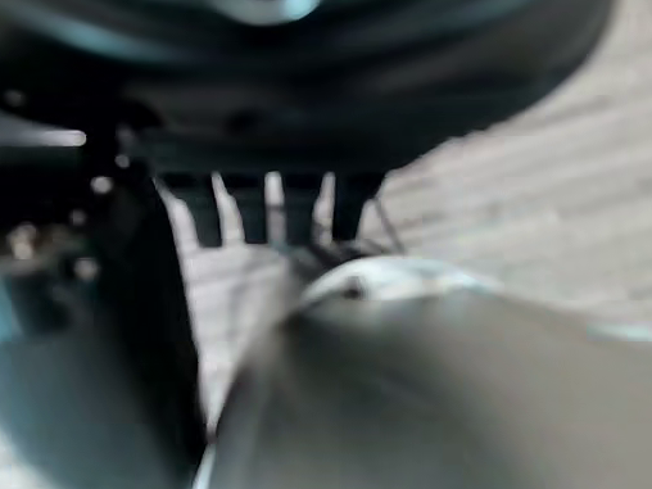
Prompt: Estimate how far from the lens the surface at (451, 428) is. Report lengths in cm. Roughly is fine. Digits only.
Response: 11

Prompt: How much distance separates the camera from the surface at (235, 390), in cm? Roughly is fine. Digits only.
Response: 11

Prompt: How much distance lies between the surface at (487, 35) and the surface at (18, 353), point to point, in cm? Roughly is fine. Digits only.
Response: 8

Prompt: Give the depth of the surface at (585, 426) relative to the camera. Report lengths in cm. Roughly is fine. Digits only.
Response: 13

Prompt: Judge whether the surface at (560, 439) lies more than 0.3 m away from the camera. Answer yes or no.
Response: no

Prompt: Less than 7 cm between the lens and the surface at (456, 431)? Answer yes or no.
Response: no

